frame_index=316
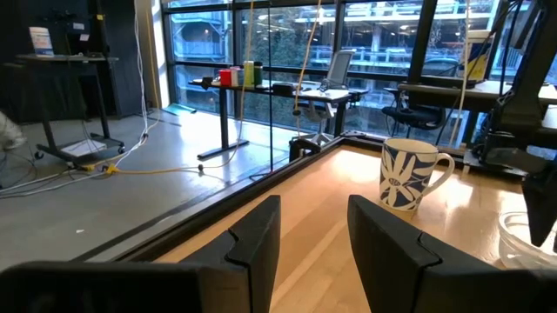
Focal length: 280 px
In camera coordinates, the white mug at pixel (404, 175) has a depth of 0.45 metres.
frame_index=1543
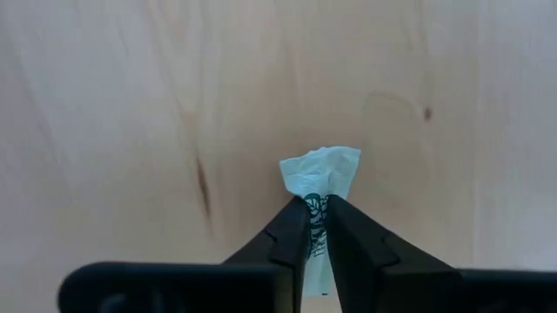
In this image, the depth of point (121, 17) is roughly 0.10 metres.
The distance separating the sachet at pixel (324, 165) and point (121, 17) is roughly 0.09 metres.
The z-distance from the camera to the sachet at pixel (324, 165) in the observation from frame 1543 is 0.11 metres.
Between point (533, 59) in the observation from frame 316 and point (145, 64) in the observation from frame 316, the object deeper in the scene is point (145, 64) in the observation from frame 316.
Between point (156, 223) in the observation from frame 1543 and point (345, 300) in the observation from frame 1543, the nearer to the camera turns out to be point (345, 300) in the observation from frame 1543.
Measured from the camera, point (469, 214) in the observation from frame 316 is 0.48 metres away.
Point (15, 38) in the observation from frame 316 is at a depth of 3.07 metres.
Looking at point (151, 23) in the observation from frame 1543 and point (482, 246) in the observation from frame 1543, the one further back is point (482, 246) in the observation from frame 1543.
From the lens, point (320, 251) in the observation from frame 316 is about 0.38 metres away.
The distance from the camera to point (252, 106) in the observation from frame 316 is 3.81 metres.
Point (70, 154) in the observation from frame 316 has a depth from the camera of 2.62 metres.
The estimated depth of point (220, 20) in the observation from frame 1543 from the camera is 0.10 metres.
